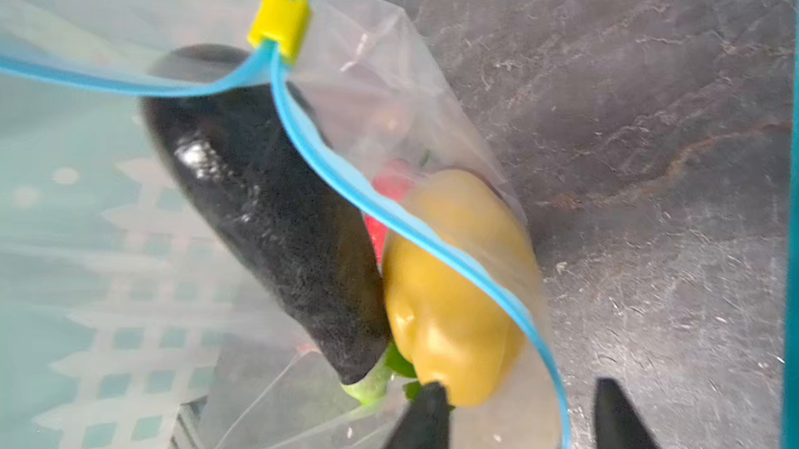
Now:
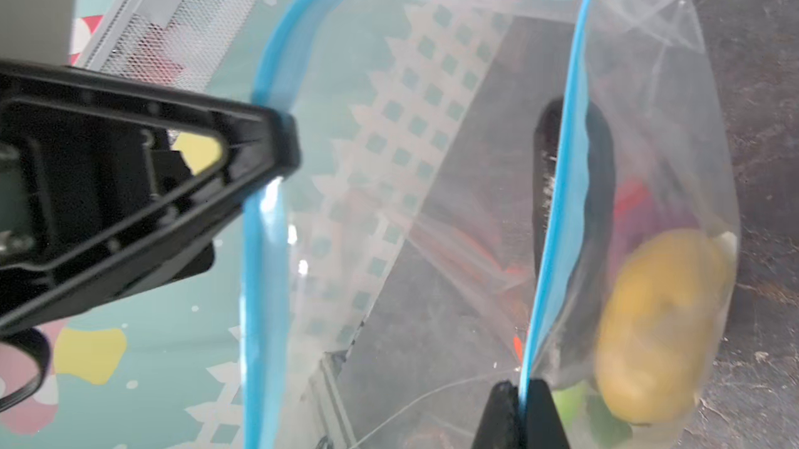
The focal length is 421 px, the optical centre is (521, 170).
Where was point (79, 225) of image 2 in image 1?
moved
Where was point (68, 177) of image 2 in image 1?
moved
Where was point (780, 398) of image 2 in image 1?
[579, 302]
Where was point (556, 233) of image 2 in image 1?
moved
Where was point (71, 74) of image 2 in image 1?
moved
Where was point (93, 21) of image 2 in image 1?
out of view
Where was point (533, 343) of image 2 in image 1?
moved
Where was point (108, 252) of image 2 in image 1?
moved
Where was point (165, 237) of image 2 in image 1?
moved
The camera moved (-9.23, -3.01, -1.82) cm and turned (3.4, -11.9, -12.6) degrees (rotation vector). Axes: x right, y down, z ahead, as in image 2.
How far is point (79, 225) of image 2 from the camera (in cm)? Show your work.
Same point in image 1: it moved, so can't triangulate
Depth ≈ 11.5 cm
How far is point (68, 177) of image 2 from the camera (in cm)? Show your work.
Same point in image 1: it moved, so can't triangulate
Depth ≈ 11.4 cm
